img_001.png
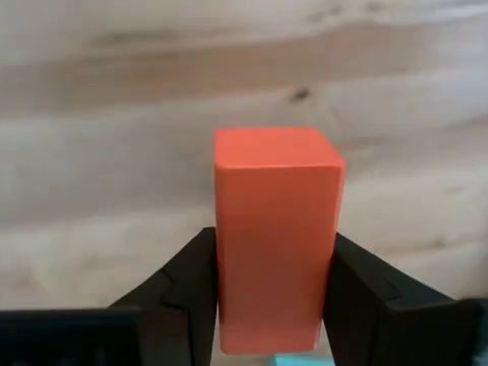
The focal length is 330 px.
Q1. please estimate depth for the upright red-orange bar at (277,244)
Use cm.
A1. Estimated at 8.1 cm.

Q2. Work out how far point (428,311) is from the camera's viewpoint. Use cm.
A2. About 5.0 cm.

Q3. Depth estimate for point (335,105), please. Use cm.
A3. I'd say 12.5 cm.

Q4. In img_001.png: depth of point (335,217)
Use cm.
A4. It's 8.0 cm away.

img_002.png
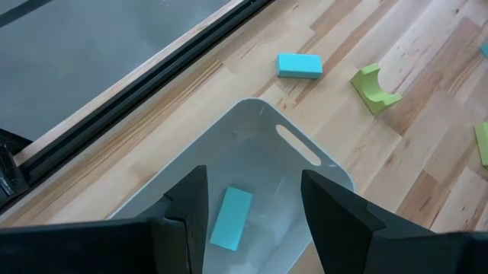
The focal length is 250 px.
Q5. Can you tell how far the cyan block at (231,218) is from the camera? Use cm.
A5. 26.0 cm.

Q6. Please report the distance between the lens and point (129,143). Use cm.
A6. 28.9 cm.

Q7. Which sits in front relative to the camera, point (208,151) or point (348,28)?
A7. The nearer one is point (208,151).

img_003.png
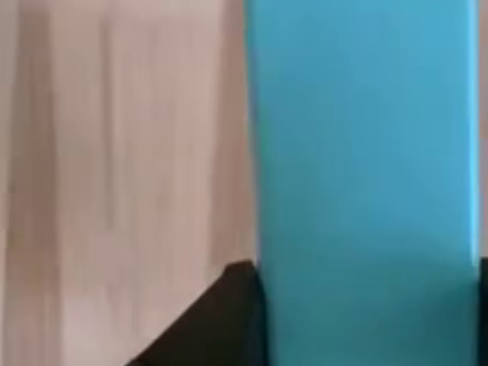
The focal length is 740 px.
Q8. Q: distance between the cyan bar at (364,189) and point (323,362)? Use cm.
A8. approx 2.3 cm

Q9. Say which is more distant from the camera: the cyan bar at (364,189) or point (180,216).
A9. Point (180,216) is the farther one.

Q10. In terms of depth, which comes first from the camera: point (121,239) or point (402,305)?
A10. point (402,305)

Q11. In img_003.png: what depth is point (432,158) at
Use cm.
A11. 9.0 cm.

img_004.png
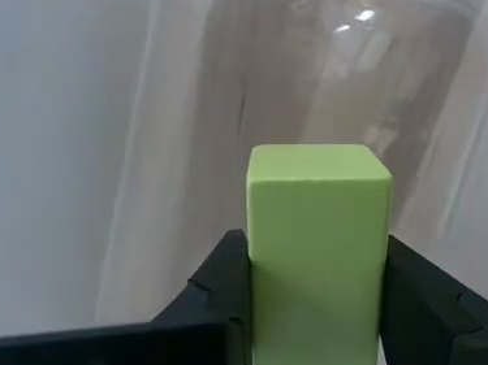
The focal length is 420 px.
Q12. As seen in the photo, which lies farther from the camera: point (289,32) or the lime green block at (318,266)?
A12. Point (289,32) lies farther out.

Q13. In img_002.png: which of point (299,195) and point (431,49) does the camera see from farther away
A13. Point (431,49), by depth.

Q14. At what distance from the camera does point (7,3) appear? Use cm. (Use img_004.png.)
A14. Maybe 15.7 cm.

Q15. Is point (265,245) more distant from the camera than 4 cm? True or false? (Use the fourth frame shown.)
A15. true

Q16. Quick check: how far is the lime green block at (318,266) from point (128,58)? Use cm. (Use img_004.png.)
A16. Close to 10.7 cm.

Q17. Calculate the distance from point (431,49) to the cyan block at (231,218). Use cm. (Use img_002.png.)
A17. My estimate is 41.4 cm.

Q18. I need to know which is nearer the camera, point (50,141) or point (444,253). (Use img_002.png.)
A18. The closer one is point (444,253).

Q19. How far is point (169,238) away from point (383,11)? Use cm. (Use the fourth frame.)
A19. Roughly 11.2 cm.

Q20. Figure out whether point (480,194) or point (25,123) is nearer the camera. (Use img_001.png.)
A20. Should be point (25,123).

